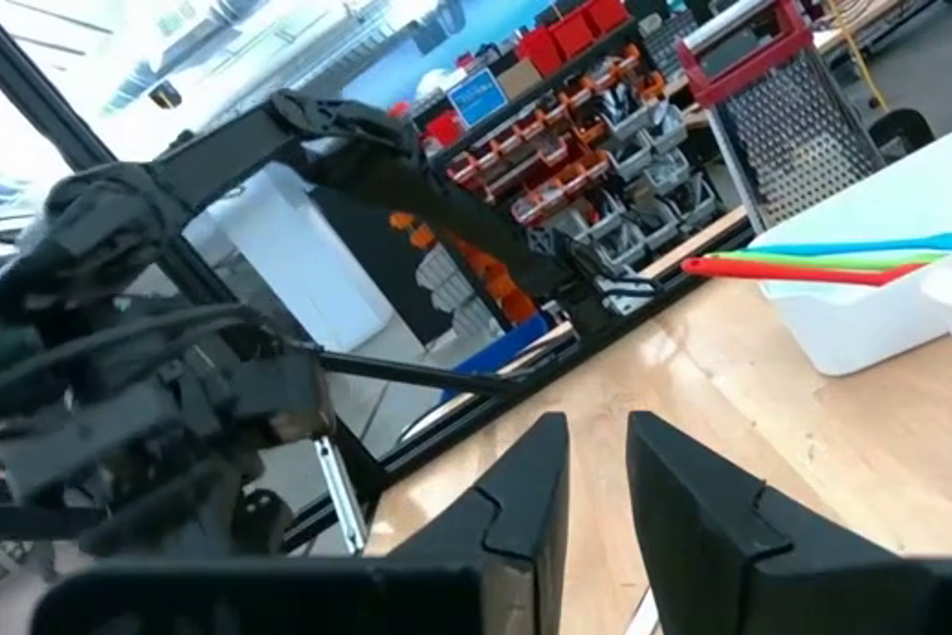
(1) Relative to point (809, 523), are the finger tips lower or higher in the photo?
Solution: In the photo, the finger tips appear higher than point (809, 523).
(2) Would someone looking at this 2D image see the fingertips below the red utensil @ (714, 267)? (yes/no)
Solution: Yes.
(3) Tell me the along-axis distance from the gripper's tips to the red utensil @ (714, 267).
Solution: 0.359 m in the pointing direction.
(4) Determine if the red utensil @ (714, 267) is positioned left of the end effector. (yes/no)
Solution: no
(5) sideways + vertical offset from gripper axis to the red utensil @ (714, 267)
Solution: Shift 0.129 m right and 0.058 m down.
